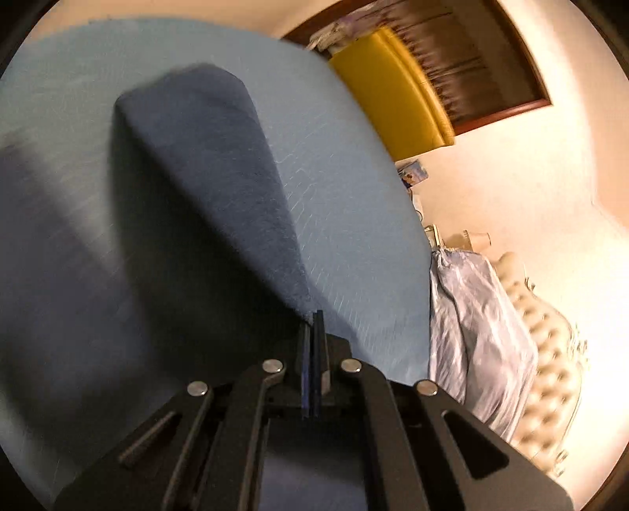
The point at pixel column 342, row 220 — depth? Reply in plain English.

Approximately 52.6 cm.

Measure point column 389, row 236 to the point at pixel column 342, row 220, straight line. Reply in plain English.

Looks like 31.6 cm.

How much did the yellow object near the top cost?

Can't tell from the photo.

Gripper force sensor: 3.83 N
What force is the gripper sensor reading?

The gripper force sensor reads 3.83 N.

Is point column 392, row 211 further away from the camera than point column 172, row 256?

yes

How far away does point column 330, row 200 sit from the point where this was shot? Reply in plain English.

Around 50.7 cm.

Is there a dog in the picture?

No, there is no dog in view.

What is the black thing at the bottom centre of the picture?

The robot's gripper.

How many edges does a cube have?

Twelve edges.

